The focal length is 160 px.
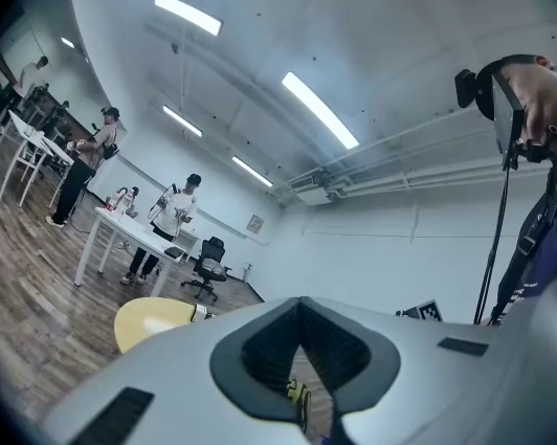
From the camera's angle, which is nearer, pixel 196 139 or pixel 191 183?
pixel 191 183

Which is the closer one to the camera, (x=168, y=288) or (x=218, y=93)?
(x=168, y=288)

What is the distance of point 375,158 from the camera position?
2.882m

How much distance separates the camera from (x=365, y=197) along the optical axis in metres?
3.265

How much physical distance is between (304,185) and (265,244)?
128.12 inches

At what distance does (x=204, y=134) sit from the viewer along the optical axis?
457.7 cm

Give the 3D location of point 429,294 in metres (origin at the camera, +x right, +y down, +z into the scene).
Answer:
(1.969, 1.008, 1.445)

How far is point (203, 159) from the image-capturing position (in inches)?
209.13

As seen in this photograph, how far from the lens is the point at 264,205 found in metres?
6.378

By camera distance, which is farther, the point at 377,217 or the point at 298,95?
the point at 377,217

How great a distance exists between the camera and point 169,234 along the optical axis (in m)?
2.257

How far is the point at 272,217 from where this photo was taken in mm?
6512

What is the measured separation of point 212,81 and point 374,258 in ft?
16.699

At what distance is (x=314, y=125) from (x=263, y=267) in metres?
4.661

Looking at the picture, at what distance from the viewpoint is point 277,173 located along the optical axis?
487.4cm

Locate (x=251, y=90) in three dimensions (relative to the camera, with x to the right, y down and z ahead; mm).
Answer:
(-620, -2648, 2639)

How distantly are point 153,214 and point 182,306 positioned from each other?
9.949ft

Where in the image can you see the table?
[147, 317]
